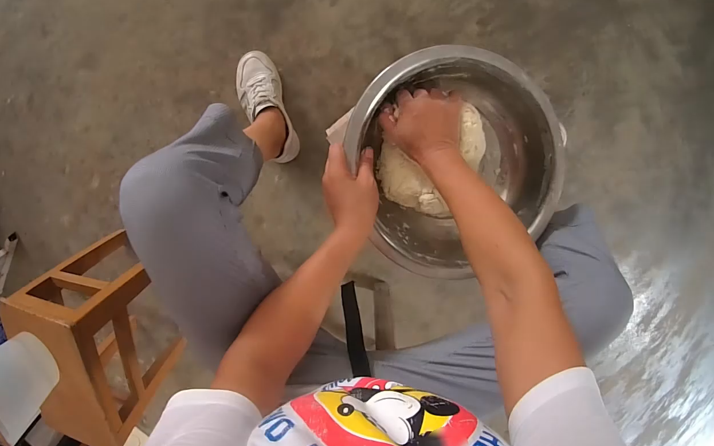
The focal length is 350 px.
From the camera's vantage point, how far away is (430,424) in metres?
0.23

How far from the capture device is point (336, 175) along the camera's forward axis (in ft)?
1.44

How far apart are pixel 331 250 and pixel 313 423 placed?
22.0 centimetres

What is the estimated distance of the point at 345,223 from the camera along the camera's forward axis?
431 mm

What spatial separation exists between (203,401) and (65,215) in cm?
90.0

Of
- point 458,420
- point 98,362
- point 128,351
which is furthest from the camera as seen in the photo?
point 128,351

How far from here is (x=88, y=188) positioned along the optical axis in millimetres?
746

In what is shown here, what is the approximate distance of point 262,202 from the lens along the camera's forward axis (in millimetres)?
762

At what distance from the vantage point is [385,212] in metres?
0.55

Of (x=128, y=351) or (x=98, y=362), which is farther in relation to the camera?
(x=128, y=351)

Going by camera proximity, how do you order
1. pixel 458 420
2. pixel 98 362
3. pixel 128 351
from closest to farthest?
pixel 458 420, pixel 98 362, pixel 128 351

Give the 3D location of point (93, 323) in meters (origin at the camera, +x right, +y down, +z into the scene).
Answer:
(-0.415, 0.158, 0.426)

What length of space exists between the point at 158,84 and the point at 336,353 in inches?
27.59

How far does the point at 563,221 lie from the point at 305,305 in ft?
1.40

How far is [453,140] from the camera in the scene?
460 millimetres

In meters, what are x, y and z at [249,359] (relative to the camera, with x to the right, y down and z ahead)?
(-0.113, 0.146, 0.342)

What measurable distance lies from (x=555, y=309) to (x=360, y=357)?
0.26 metres

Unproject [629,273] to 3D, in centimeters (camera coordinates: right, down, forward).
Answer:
(88.4, 15.1, 87.4)

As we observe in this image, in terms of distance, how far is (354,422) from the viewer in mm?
232

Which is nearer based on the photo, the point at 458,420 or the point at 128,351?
the point at 458,420

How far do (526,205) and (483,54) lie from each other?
246 millimetres

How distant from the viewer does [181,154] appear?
331 millimetres
